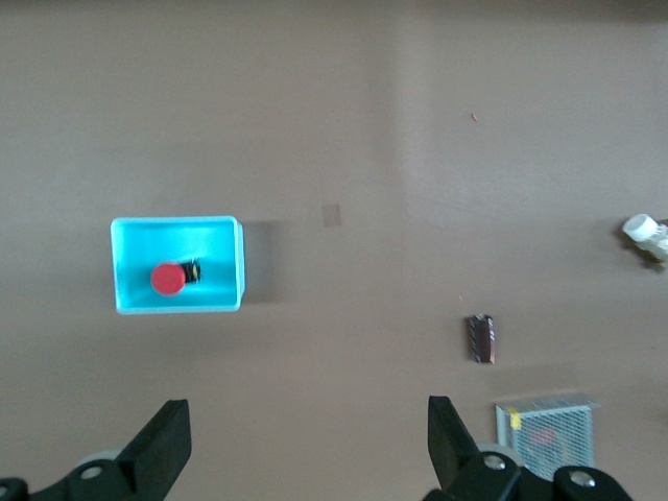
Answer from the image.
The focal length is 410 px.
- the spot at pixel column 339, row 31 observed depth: 0.524 m.
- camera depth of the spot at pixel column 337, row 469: 0.583 m.
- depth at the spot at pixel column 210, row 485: 0.577 m.
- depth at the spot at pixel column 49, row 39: 0.510 m.
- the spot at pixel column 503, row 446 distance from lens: 0.563 m.
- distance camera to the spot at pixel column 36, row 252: 0.535 m.
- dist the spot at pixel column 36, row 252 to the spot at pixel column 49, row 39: 0.274 m.
